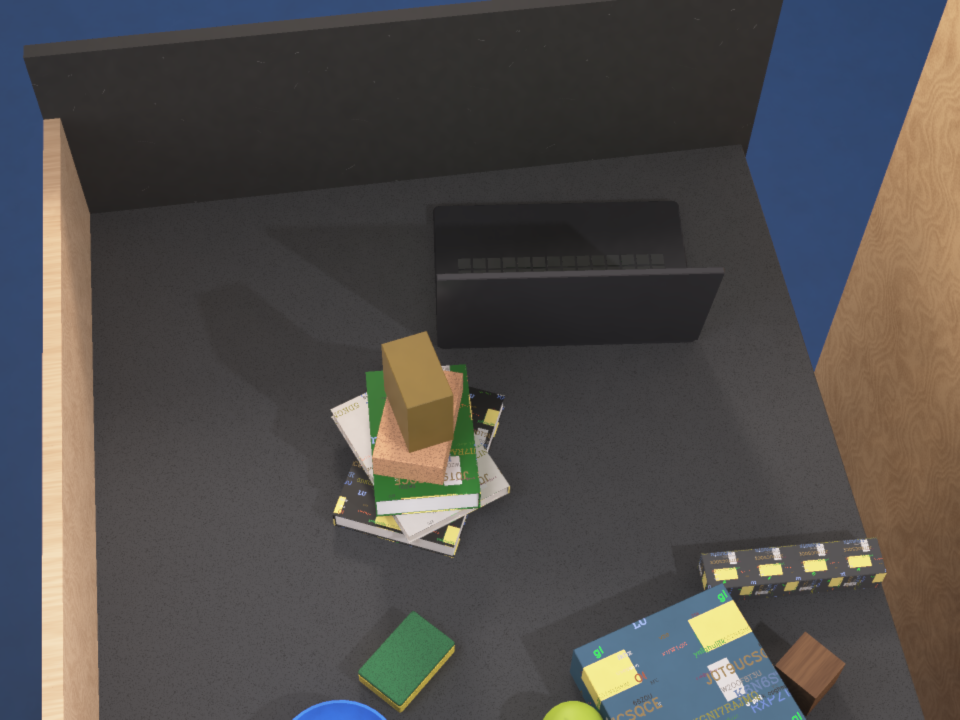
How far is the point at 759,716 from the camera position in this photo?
1.606 m

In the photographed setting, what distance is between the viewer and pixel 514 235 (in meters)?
2.009

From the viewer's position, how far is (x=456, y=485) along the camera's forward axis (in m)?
1.731

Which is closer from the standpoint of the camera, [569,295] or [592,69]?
[569,295]

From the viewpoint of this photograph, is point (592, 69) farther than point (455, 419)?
Yes

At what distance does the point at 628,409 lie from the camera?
1881 mm

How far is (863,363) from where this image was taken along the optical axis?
8.011 ft

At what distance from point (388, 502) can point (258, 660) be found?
0.728 feet

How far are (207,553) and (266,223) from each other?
0.477 meters

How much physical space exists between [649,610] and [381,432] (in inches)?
14.13

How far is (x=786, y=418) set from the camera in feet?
6.161

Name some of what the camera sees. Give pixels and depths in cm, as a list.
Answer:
- box [418, 391]: 164.1 cm

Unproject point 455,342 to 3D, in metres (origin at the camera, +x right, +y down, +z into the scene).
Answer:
(-0.030, -0.021, 1.906)

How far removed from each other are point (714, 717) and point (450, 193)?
0.796 m

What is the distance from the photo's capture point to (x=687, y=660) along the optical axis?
1639 millimetres

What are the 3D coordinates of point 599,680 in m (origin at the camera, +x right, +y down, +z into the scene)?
(0.125, 0.335, 1.625)

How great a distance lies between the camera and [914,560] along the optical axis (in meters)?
2.321
